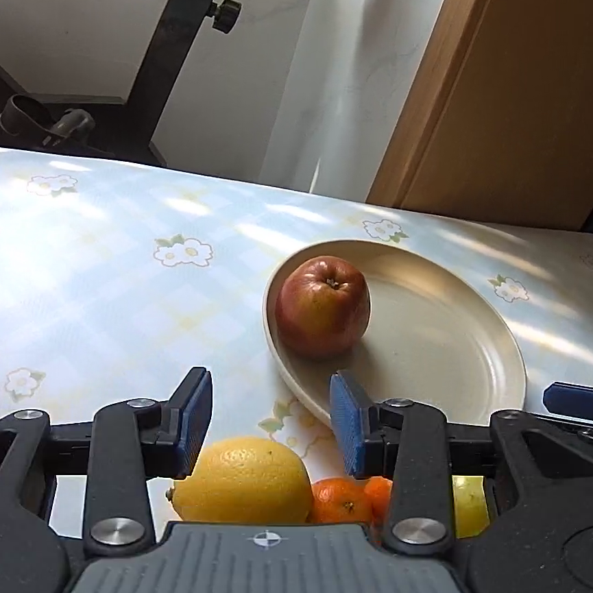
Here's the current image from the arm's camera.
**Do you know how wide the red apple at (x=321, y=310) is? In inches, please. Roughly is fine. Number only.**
2

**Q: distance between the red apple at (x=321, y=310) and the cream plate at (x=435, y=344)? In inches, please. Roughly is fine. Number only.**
5

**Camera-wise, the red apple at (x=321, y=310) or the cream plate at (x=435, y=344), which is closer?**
red apple

